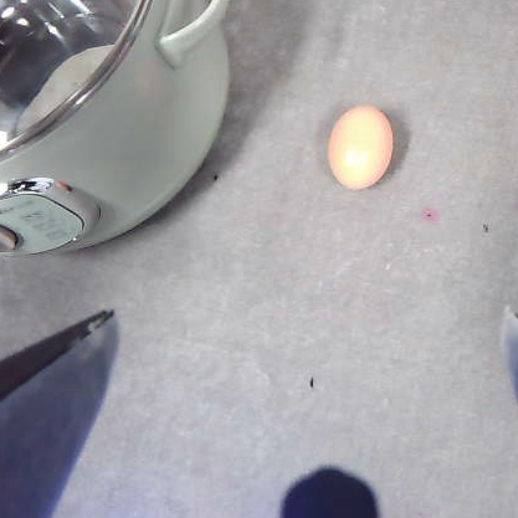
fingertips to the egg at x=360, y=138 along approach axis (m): 0.240
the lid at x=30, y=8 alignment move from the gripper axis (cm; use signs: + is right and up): (-21.3, 6.7)
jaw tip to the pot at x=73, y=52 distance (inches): 15.9
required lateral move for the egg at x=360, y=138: right
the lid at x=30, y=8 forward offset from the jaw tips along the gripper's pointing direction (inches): 12.7
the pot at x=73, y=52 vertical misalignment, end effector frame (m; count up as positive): 0.033
